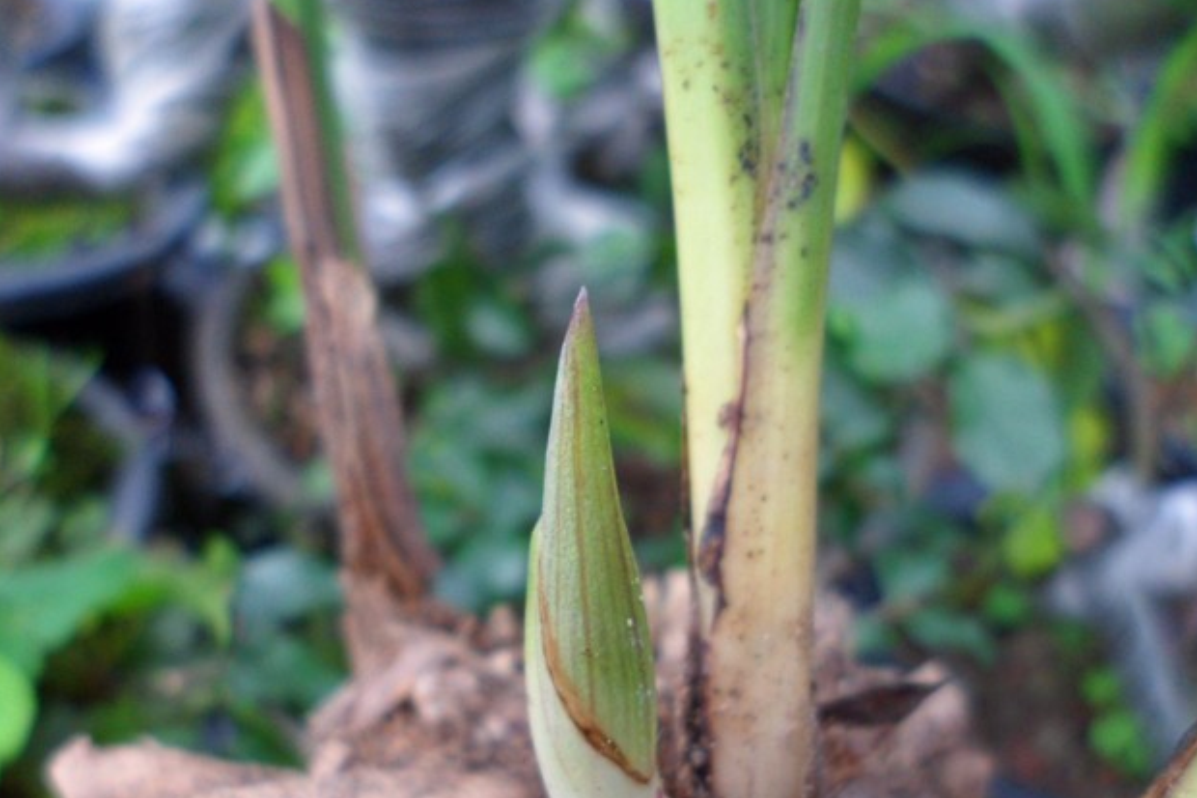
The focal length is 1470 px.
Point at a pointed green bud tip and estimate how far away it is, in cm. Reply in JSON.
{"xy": [593, 569], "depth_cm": 8.8}
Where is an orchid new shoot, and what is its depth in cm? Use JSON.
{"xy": [601, 700], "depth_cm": 9.2}
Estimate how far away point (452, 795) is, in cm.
13.0
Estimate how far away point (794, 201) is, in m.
0.099
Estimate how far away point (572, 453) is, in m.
0.084
